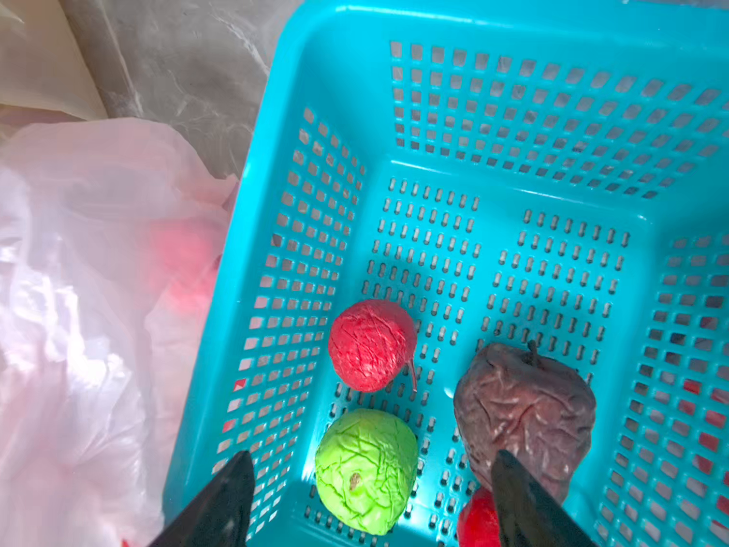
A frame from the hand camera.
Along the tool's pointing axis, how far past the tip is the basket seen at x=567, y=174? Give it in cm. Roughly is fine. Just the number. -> 15
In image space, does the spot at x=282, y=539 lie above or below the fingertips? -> below
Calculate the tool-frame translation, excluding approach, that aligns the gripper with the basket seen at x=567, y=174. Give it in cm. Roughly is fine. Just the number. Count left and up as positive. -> -12, 5
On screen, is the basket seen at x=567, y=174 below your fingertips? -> no
